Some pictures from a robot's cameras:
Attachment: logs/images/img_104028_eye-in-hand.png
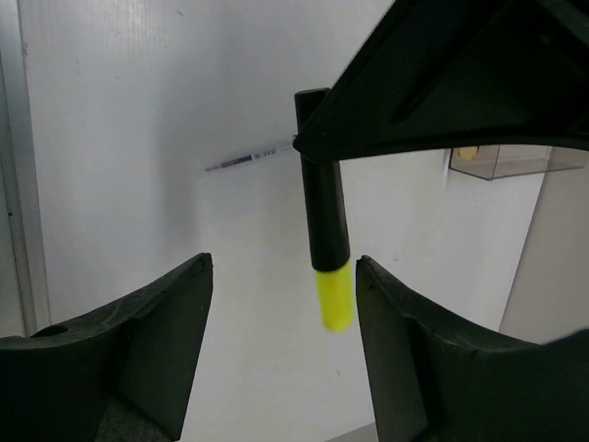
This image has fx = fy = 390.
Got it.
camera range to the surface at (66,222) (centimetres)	32
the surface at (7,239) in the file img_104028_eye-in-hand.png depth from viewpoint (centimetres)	31
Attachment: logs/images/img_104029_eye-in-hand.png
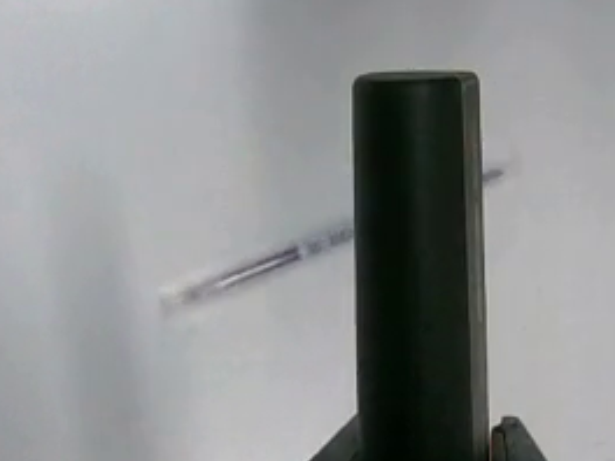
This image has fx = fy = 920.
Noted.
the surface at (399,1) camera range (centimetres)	36
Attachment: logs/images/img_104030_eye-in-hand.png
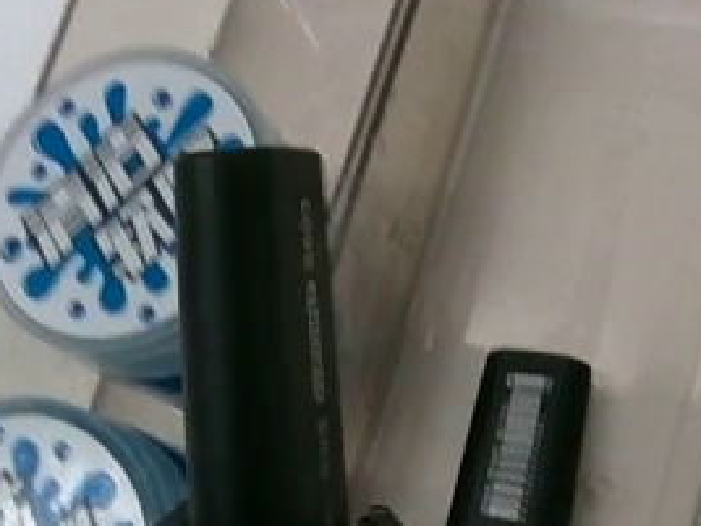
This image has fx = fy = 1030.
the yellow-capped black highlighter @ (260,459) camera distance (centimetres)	12
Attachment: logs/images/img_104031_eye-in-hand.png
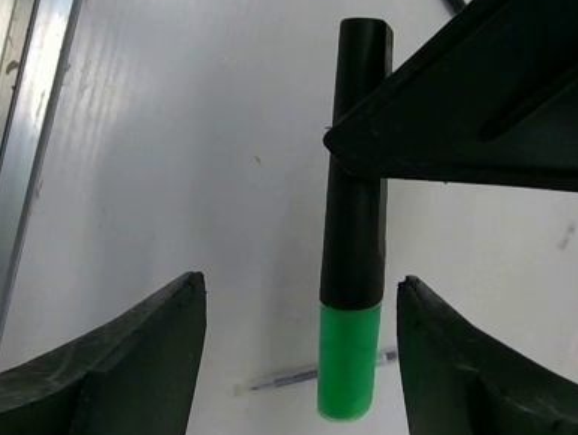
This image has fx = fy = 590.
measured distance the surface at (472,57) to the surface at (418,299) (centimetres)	5
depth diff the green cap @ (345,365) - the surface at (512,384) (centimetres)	8
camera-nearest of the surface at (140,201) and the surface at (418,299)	surface at (418,299)
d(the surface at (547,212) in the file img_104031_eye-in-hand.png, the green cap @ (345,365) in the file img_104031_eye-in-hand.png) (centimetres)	35
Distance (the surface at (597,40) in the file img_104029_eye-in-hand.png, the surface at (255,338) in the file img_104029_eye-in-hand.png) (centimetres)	19
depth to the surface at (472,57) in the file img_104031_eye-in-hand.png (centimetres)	12
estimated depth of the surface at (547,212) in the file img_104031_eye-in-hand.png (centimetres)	45
